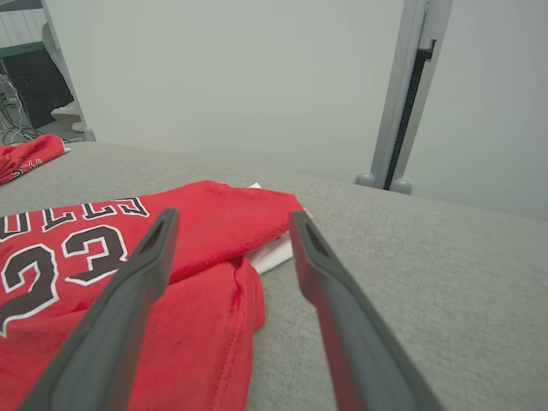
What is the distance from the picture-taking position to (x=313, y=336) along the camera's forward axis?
7.13 inches

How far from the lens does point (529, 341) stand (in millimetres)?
185

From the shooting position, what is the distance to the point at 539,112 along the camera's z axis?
47.3 centimetres

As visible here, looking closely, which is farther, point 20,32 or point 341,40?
point 20,32

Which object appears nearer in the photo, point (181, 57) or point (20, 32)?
point (181, 57)

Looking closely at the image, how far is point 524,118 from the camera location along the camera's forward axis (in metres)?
0.48

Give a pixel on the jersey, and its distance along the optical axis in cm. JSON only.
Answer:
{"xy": [63, 268], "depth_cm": 17.0}

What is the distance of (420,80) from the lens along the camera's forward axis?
20.26 inches

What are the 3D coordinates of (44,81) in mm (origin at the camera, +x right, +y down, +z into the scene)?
(-1509, -824, 1614)

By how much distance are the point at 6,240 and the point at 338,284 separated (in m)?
0.25

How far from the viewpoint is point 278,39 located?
0.56 metres

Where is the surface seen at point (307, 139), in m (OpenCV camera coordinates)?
(0.076, -0.152, 0.651)

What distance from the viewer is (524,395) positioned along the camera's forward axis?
0.16 metres

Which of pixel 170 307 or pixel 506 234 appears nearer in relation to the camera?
pixel 170 307

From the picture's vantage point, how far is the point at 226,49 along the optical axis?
60.8 cm

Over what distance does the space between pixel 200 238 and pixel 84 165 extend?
0.34 metres

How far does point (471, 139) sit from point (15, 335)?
66.4 centimetres

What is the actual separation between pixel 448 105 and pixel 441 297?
1.414ft
